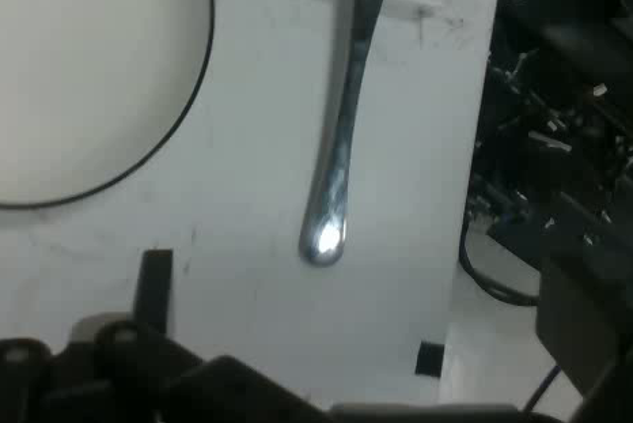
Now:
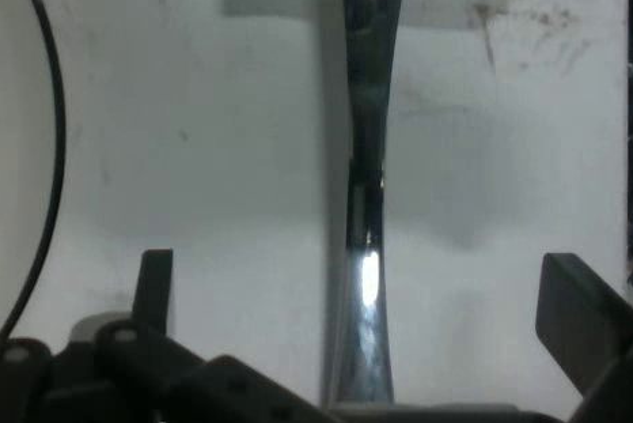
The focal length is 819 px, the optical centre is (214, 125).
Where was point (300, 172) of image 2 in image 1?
[316, 84]
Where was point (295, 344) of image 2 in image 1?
[299, 175]
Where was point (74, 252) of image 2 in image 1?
[190, 109]
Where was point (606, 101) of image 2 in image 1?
[475, 69]
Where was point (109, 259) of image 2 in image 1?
[209, 115]
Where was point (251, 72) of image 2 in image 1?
[298, 27]
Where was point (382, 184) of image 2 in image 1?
[357, 95]
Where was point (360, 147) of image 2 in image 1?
[349, 75]
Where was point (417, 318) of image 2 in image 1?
[364, 169]
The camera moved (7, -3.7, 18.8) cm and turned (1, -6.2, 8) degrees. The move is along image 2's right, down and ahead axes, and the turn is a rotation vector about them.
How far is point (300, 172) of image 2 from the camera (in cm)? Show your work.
In image 1: (316, 84)
Lens distortion: small
Corrected for the turn = (316, 84) rotated by (-1, 6.2, -8) degrees = (401, 77)
Shift in x = 401 − 300 = 101 px
Pixels from centre = 401 − 214 = 187 px
Depth = (focal length × move right − pixels from centre × move ahead) ÷ shift = (819 × 7 − 187 × 18.8) ÷ 101 = (5733 − 3515.6) ÷ 101 = 2217.4 ÷ 101 = 22.0 cm
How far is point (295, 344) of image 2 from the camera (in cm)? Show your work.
In image 1: (299, 175)
Lens distortion: small
Corrected for the turn = (299, 175) rotated by (-1, 6.2, -8) degrees = (397, 172)
Shift in y = 172 − 344 = -172 px
Pixels from centre = 172 − 125 = 47 px
Depth = (focal length × move down − pixels from centre × move ahead) ÷ shift = (819 × (-3.7) − 47 × 18.8) ÷ (-172) = (-3030.3 − 883.6) ÷ (-172) = -3913.9 ÷ (-172) = 22.8 cm
